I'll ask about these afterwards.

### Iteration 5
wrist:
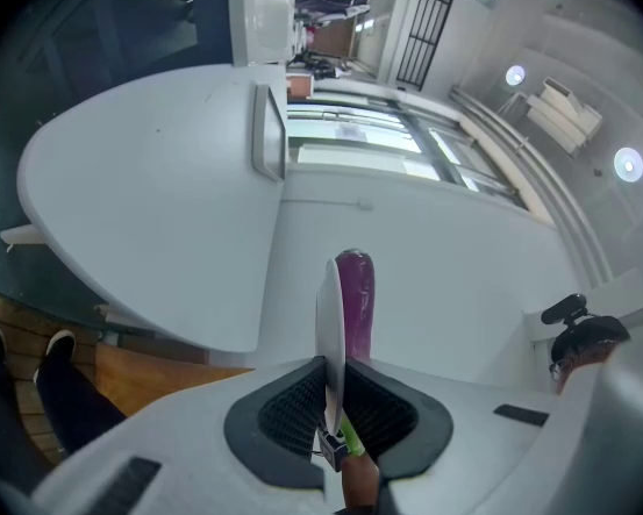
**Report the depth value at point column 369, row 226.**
102.2 centimetres

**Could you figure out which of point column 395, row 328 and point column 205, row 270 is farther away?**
point column 395, row 328

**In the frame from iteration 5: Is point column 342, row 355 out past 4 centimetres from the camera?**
yes


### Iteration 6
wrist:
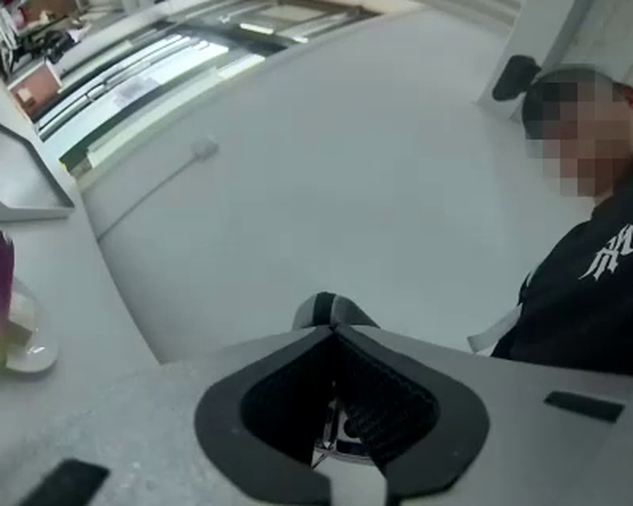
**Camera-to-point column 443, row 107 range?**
101.6 centimetres

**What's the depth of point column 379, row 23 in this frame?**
142.6 centimetres

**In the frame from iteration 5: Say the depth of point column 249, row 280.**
50.7 centimetres

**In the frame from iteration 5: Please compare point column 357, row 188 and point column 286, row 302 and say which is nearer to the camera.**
point column 286, row 302

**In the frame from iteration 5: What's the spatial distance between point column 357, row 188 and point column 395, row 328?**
89.6 centimetres

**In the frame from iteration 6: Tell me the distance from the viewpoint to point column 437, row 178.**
85.2 centimetres

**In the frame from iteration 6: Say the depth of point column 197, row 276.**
70.5 centimetres

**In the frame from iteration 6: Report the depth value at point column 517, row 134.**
96.9 centimetres

